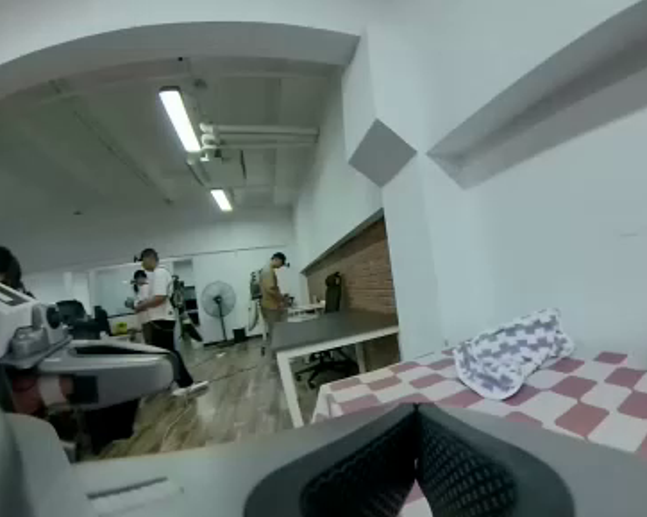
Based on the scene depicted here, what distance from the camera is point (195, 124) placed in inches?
117.20

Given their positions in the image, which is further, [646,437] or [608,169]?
[608,169]

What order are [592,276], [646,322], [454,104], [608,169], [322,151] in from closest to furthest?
1. [646,322]
2. [608,169]
3. [592,276]
4. [454,104]
5. [322,151]

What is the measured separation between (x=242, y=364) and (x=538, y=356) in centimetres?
472.0

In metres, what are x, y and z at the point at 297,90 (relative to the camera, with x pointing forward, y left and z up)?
(2.865, 0.378, 1.855)

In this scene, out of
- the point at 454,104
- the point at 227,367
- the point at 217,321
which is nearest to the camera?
the point at 454,104

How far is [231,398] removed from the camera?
9.694 feet

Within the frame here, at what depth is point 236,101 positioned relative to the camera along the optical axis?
117.67 inches

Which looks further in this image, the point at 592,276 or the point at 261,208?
the point at 261,208

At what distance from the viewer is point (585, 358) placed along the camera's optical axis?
395 millimetres

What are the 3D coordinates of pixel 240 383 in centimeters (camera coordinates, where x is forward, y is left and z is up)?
(343.9, 114.6, -158.6)

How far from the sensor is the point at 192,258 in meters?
6.268

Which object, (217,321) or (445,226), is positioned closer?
(445,226)

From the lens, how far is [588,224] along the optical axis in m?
0.458

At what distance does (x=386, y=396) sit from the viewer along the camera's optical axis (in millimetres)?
545

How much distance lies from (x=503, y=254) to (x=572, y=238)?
275 millimetres

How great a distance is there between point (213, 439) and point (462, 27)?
294.4 centimetres

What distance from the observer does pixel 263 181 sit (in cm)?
523.9

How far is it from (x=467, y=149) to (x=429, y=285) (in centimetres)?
55.9

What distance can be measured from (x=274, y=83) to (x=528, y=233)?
2.999 meters

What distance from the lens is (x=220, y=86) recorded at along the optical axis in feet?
8.906

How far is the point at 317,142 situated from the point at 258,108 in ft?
2.684

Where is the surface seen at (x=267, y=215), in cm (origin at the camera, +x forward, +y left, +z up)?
(641.8, 130.4, 97.5)
